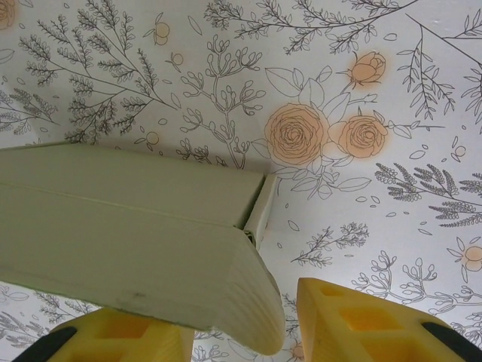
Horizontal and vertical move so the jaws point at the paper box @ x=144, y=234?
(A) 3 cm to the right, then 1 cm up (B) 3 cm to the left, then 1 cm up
(B) 3 cm to the left, then 1 cm up
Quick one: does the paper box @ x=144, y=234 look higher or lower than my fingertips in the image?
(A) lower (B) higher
(B) higher
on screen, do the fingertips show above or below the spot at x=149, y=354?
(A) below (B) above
(B) above
